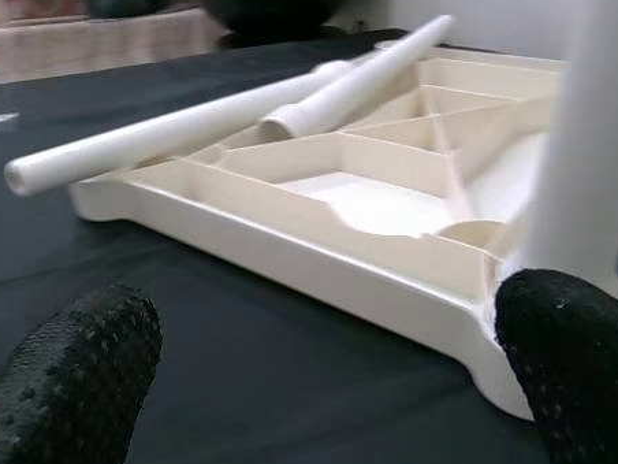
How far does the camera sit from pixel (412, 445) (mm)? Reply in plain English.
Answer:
The z-distance from the camera to pixel (412, 445) is 215 millimeters.
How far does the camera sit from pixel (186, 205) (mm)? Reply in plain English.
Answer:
The z-distance from the camera to pixel (186, 205) is 345 millimeters.
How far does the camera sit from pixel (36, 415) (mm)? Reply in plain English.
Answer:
The z-distance from the camera to pixel (36, 415) is 61 millimeters.
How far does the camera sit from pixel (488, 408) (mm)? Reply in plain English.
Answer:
The z-distance from the camera to pixel (488, 408) is 231 millimeters.
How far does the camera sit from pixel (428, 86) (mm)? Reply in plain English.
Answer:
The z-distance from the camera to pixel (428, 86) is 553 millimeters.
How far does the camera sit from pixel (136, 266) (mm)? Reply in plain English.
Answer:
The z-distance from the camera to pixel (136, 266) is 330 millimeters.
